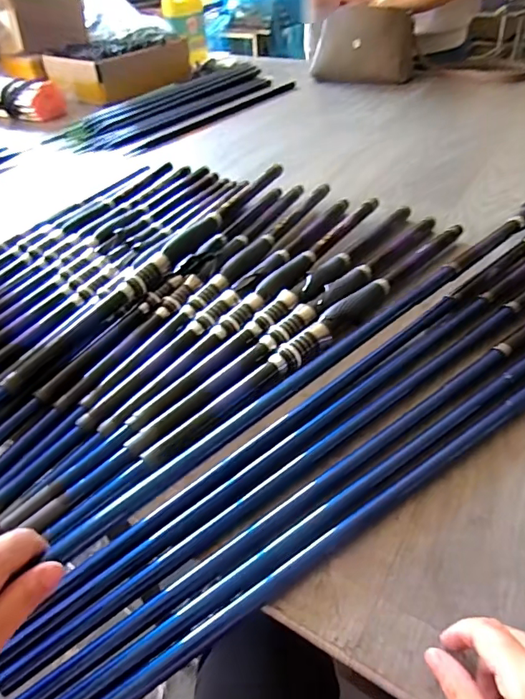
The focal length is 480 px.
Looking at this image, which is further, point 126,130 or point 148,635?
point 126,130

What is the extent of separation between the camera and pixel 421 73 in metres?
1.33

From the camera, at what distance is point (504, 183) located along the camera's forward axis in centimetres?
81.0

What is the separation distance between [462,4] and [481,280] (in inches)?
47.68

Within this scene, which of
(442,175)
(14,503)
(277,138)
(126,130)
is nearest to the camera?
(14,503)

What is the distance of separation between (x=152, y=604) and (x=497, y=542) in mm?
251

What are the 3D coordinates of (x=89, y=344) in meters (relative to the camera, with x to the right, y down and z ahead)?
(-0.190, -0.005, 0.531)

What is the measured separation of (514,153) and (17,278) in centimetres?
90.4

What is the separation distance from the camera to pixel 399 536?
36.3 centimetres

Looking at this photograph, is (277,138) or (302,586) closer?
(302,586)

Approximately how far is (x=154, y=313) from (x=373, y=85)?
1090mm

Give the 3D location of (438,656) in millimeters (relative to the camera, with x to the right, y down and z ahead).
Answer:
(103, 181, 284)

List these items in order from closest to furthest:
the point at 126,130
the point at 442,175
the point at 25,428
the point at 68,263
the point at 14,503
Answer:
the point at 14,503, the point at 25,428, the point at 68,263, the point at 442,175, the point at 126,130

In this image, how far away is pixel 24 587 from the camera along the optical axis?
262mm

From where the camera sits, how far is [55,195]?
0.95m

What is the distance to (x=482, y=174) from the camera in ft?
2.81

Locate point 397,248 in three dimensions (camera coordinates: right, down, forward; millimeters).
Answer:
(181, -135, 647)

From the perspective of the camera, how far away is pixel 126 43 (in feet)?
4.48

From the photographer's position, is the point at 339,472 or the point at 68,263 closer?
the point at 339,472

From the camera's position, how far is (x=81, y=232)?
727mm

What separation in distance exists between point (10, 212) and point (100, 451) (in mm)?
672

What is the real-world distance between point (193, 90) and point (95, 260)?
948 mm

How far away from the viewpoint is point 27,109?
4.252ft
